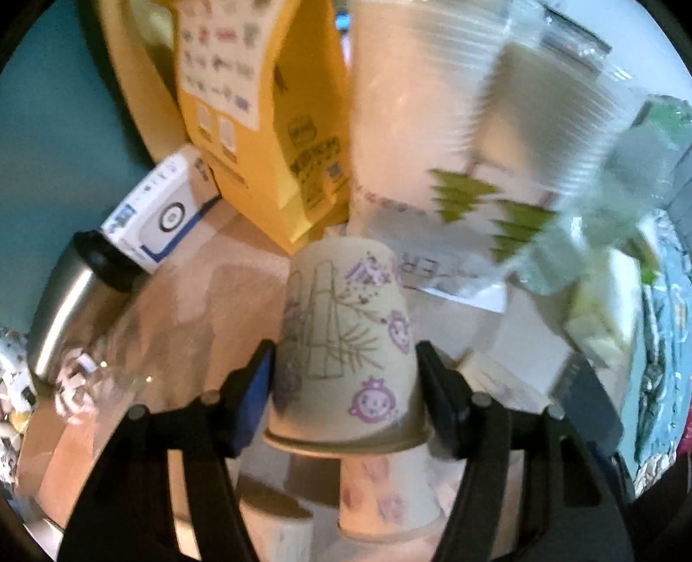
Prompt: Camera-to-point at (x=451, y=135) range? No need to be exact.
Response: 11 cm

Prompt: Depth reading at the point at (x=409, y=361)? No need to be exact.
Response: 10 cm

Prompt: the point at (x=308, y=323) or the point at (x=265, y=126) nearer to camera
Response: the point at (x=308, y=323)

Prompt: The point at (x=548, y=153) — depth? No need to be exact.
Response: 9 cm

